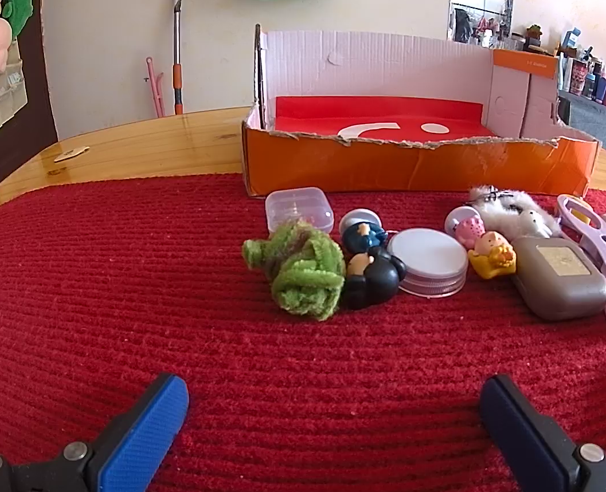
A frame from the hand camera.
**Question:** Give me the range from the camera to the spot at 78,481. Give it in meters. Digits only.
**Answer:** 0.050

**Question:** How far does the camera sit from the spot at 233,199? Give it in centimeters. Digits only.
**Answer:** 23.5

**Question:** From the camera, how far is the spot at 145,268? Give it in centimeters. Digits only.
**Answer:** 17.6

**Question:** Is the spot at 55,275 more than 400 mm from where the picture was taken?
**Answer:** No.

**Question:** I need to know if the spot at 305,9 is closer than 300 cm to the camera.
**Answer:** Yes.

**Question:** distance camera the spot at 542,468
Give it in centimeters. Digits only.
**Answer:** 5.5

